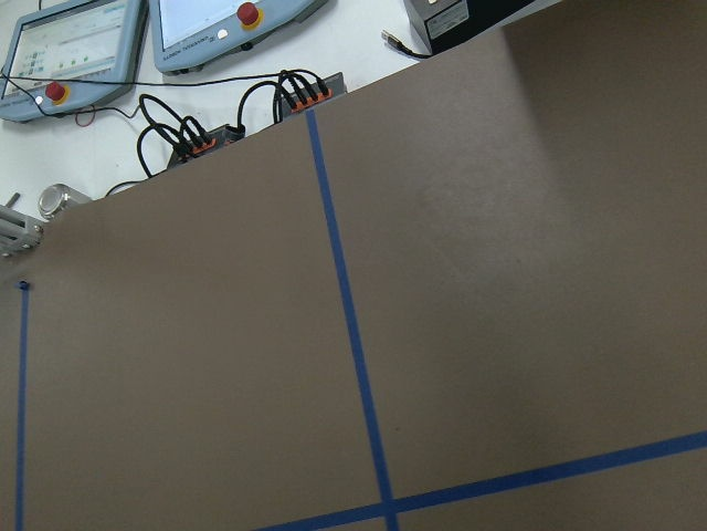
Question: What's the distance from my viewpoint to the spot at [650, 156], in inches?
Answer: The distance from the camera to the spot at [650, 156] is 16.7 inches.

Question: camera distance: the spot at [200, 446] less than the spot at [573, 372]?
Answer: No

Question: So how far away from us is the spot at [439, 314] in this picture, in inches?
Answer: The spot at [439, 314] sits 17.5 inches from the camera.

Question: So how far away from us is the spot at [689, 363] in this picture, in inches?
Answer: From the viewpoint of this photo, the spot at [689, 363] is 14.7 inches away.

